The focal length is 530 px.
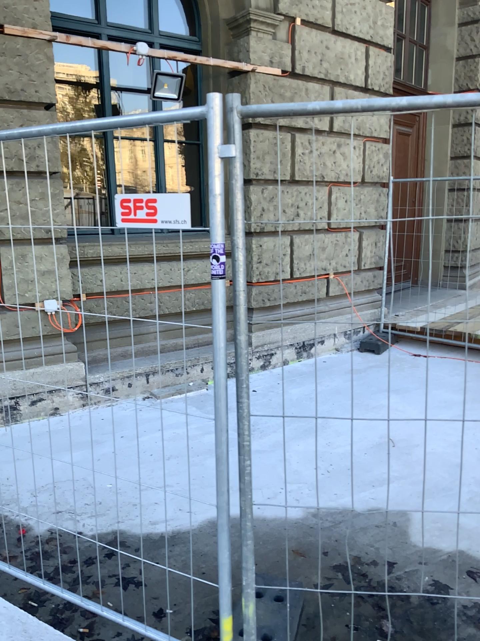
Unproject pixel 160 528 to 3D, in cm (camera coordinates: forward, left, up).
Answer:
(277, 41, -113)

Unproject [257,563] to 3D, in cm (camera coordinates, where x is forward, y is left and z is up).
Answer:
(245, -9, -116)

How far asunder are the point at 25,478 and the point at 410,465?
242 centimetres

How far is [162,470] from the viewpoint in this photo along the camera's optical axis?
2.34m

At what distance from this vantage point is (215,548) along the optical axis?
2.64 meters

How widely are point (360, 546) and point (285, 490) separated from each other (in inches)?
26.6

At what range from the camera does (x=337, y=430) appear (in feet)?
13.1

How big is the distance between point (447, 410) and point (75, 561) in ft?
10.0

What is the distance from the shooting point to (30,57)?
3.87 meters

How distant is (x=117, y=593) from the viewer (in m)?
2.35

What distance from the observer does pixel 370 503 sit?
3078mm

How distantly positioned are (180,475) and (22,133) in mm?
2254

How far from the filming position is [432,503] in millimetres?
3084

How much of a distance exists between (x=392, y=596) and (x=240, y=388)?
132cm

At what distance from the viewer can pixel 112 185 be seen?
3.19 meters

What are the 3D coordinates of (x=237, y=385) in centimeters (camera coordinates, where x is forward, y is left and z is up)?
(154, 0, -21)

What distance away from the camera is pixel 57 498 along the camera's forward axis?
303cm

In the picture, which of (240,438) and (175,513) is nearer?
(240,438)

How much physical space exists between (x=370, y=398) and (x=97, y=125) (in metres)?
3.58
